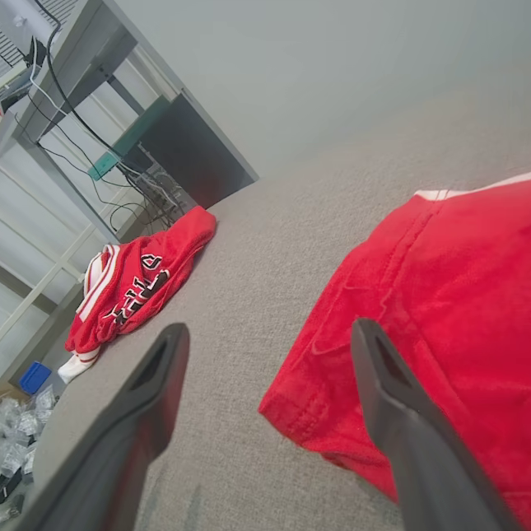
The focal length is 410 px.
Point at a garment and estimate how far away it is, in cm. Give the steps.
Location: (139, 270)
Endpoints: (70, 328), (211, 215)
Size in pixels = √((211 - 70)² + (328 - 215)²) = 181 px
True size ≈ 25.8 cm
Distance from the camera = focal length × true size / size in pixels = 410 × 25.8 / 181 = 58.4 cm
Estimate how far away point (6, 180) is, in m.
2.29
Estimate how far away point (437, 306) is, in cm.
15.3
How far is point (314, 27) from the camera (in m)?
0.66
